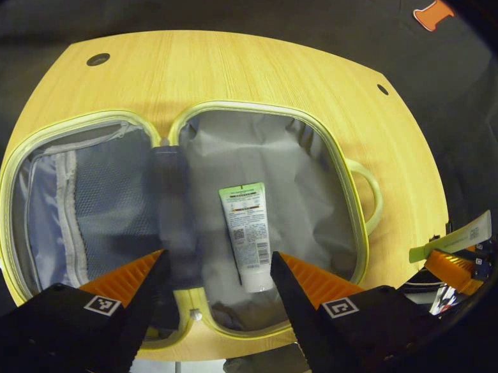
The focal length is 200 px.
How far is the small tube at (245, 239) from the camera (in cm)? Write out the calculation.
Actual size: about 4.6 cm
Endpoints: (230, 242), (268, 235)
Apparent size = sqrt((268 - 230)^2 + (242 - 235)^2) = 39 px
Distance from the camera = focal length * actual size / apparent size = 200 * 4.6 / 39 = 23.6 cm
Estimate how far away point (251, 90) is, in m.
0.369
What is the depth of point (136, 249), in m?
0.189
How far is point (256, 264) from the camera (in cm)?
21.0
